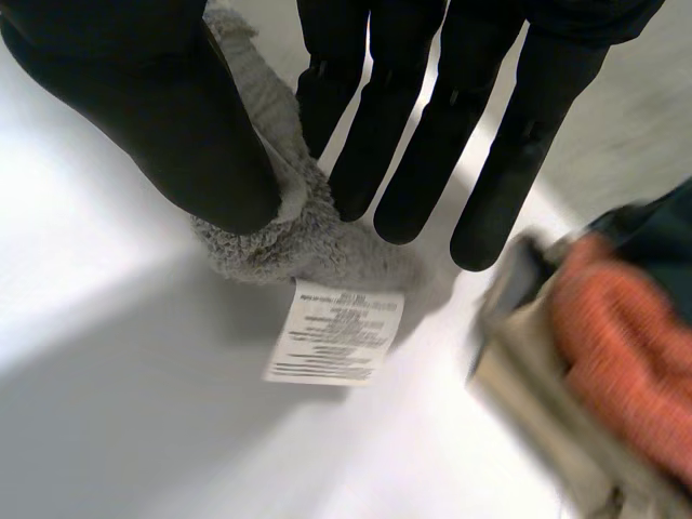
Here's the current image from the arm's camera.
(1) Find the distance between pixel (526, 218) and the camera. [centimeters] No need to be exact. Reply in plain English.
Solution: Close to 53 cm.
(2) Find the distance between pixel (378, 373) and the camera. [centimeters] No need to be exact. Reply in plain English.
Solution: Close to 23 cm.
(3) Find the distance between pixel (550, 434) and the camera. [centimeters] No need to be exact. Reply in plain English.
Solution: Close to 25 cm.
(4) Find the distance between pixel (503, 363) and the camera. [centimeters] No need to be exact. Reply in plain English.
Solution: Close to 26 cm.
(5) Find the distance between pixel (604, 302) and the camera. [centimeters] No need to be exact. Reply in plain English.
Solution: Close to 20 cm.
